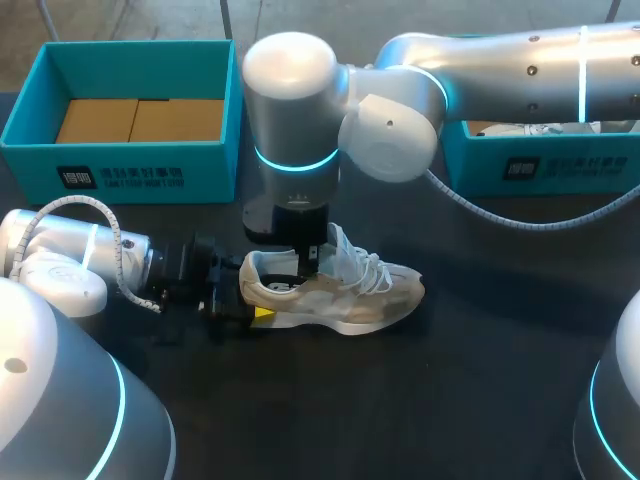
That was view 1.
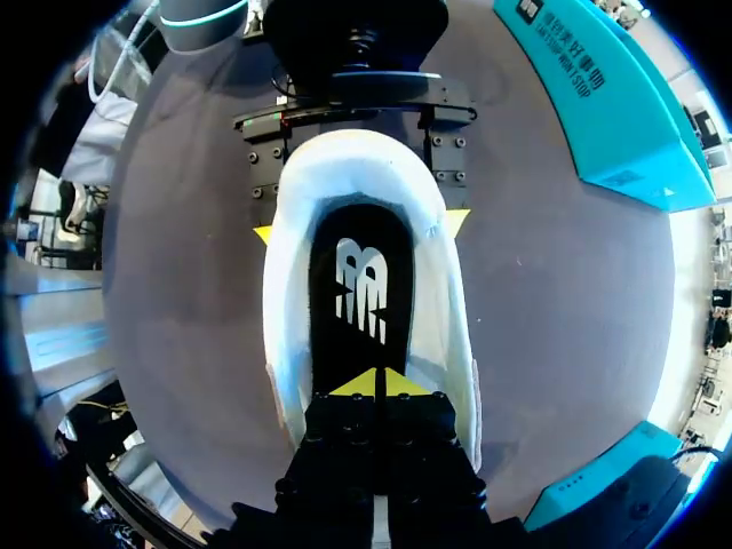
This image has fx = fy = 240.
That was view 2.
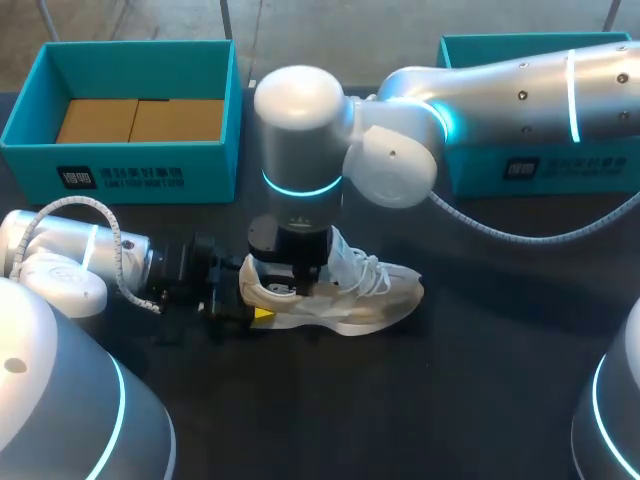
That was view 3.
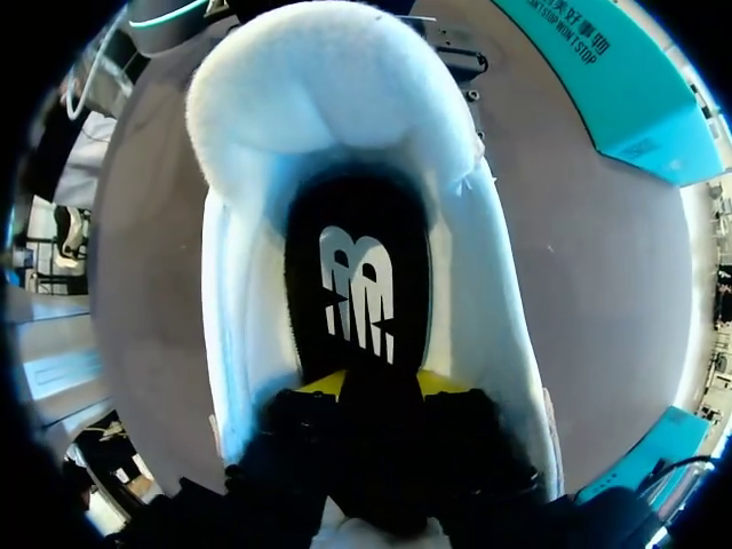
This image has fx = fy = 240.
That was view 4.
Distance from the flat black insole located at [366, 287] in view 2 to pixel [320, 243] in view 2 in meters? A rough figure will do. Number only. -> 0.04
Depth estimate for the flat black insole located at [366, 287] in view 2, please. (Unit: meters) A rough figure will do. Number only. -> 0.13
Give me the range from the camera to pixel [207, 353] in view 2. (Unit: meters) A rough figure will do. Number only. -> 0.17
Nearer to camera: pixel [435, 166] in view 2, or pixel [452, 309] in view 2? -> pixel [452, 309] in view 2
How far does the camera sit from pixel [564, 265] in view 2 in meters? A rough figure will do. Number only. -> 0.18
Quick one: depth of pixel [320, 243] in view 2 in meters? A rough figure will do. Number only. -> 0.13
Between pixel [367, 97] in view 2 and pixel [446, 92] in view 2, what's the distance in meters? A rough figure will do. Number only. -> 0.04
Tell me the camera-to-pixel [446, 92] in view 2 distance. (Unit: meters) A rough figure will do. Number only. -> 0.09
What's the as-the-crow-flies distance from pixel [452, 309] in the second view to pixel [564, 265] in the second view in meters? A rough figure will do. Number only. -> 0.17
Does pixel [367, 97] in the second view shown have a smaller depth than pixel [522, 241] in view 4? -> yes
